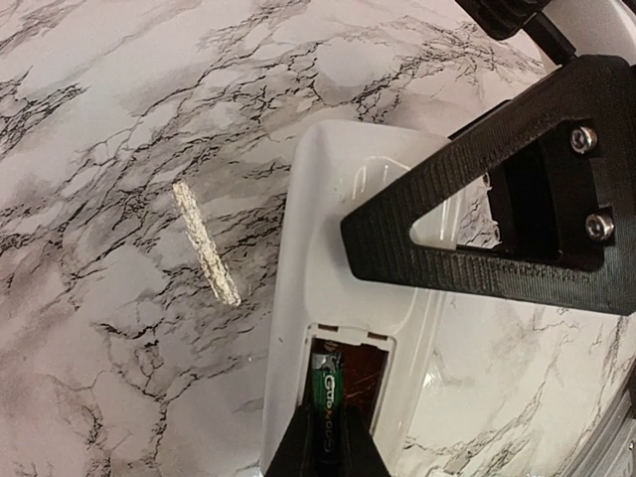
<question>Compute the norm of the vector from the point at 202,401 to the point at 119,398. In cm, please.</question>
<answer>Roughly 4 cm</answer>
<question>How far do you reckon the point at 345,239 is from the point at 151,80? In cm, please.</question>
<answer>Roughly 16 cm</answer>
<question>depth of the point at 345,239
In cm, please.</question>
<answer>Roughly 8 cm</answer>
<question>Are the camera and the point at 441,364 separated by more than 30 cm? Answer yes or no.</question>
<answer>No</answer>
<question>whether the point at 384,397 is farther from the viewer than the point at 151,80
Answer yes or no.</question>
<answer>No</answer>
